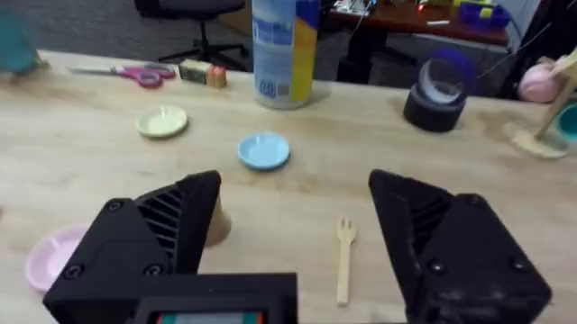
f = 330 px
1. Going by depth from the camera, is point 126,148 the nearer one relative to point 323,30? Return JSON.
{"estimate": true}
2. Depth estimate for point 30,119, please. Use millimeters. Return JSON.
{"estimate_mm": 537}
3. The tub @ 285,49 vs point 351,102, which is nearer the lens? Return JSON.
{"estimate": "tub @ 285,49"}
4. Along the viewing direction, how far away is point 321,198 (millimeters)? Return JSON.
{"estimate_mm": 449}
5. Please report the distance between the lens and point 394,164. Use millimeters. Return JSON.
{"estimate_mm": 507}
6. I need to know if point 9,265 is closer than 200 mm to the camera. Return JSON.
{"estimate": false}
